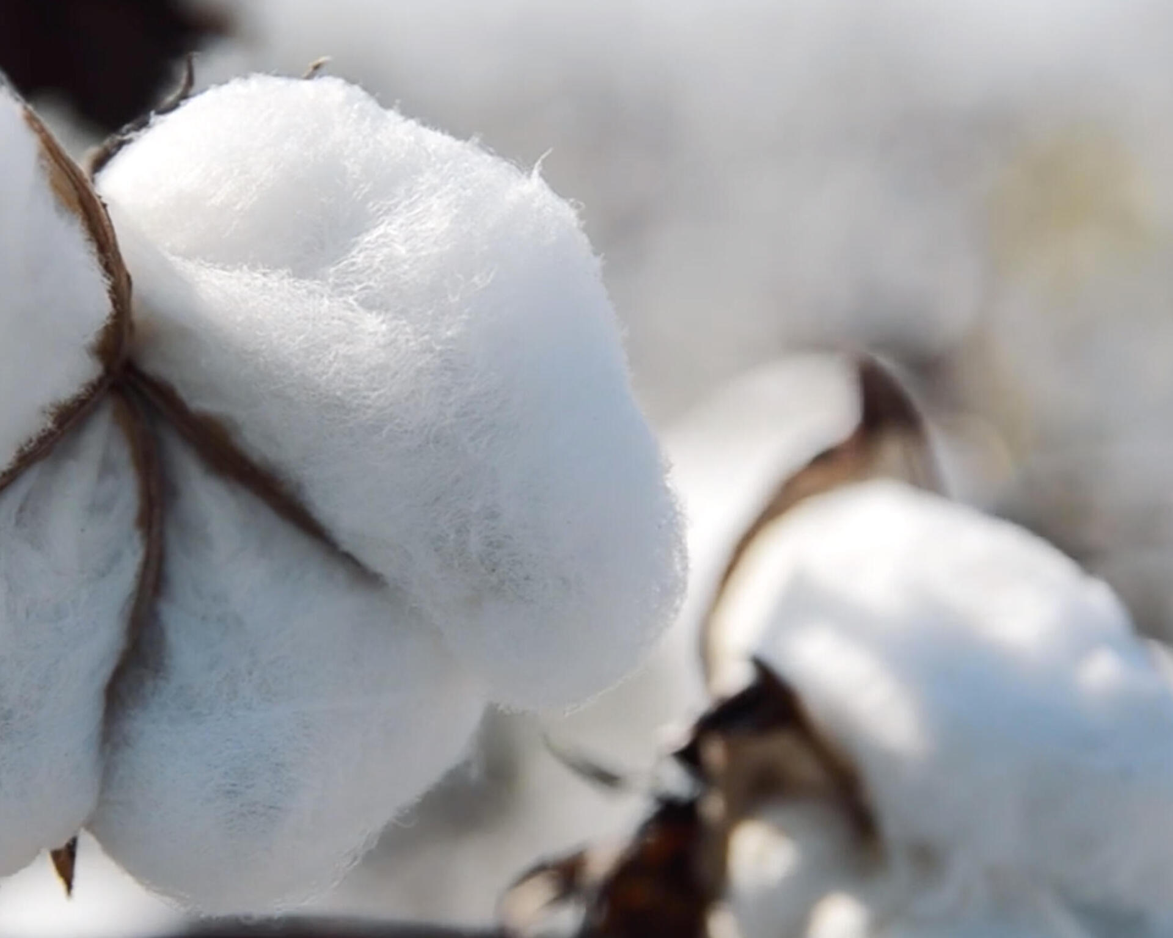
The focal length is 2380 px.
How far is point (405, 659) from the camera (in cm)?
15.8
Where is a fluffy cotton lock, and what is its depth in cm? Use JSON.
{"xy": [410, 367], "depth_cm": 14.9}
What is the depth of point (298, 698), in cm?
15.5
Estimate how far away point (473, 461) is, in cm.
15.0
